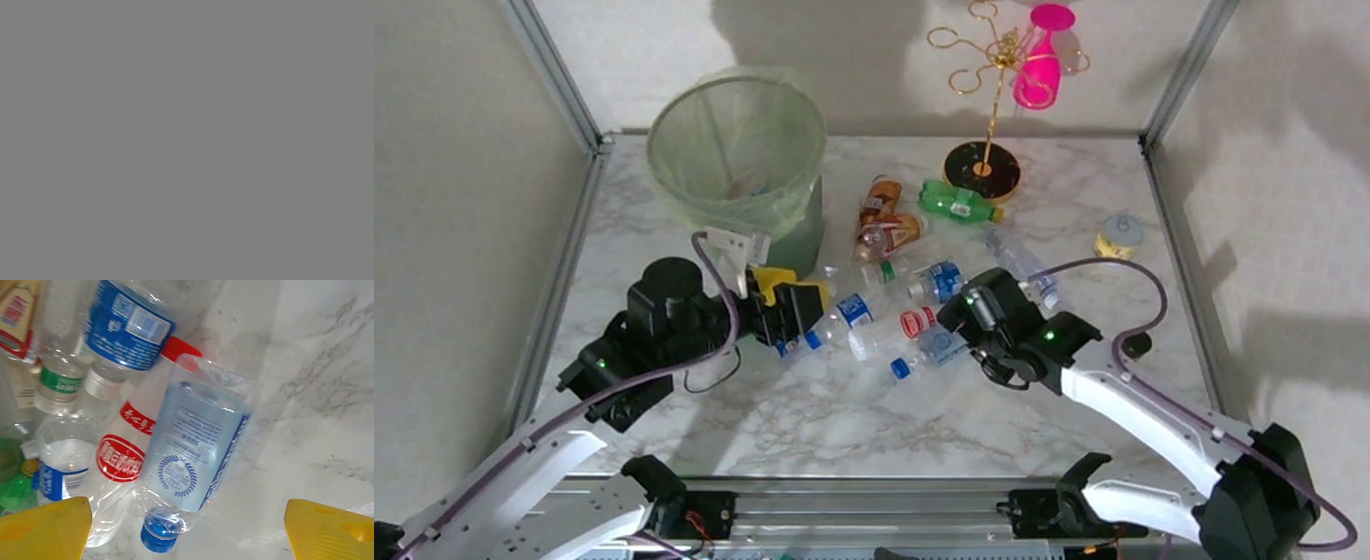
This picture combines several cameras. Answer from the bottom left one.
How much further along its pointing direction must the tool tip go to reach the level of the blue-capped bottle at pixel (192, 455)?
~5.4 centimetres
